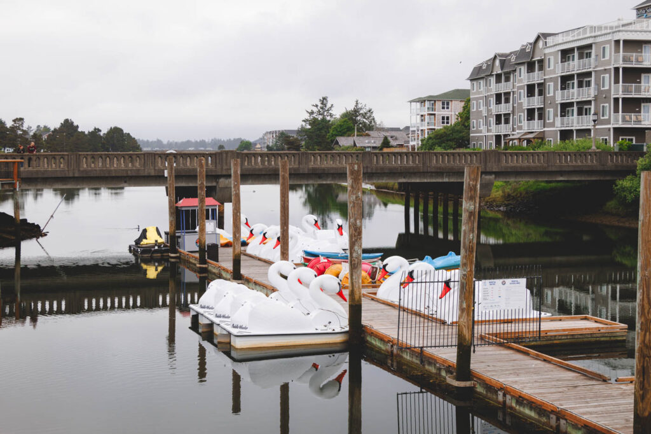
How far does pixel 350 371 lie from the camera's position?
60.8 feet

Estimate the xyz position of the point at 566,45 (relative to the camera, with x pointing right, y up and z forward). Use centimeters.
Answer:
(2270, 1612, 6806)

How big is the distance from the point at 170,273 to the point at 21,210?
42.9 meters

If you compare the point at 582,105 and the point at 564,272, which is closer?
the point at 564,272

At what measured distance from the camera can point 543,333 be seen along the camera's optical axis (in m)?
19.8

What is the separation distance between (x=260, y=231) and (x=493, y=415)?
25449 millimetres

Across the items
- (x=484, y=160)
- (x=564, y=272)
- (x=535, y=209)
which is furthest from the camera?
(x=535, y=209)

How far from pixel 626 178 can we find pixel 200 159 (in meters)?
29.7

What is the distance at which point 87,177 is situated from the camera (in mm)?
38875

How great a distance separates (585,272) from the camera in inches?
1364

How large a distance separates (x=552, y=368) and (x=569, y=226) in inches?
1557

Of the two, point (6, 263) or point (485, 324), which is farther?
point (6, 263)

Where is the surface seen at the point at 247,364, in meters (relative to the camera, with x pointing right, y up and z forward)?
(-2.05, -3.89, 19.05)

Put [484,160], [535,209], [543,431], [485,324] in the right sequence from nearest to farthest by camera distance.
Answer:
[543,431], [485,324], [484,160], [535,209]

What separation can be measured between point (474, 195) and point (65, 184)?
28.8m

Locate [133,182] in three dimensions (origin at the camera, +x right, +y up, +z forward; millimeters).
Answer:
(-10557, 1867, 39719)

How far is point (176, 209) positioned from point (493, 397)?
3079cm

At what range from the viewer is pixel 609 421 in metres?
12.6

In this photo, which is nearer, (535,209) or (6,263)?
(6,263)

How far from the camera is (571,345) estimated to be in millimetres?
20016

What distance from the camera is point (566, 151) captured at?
4738 centimetres

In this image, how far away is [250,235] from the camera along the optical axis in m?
39.7

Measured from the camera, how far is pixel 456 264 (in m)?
31.0
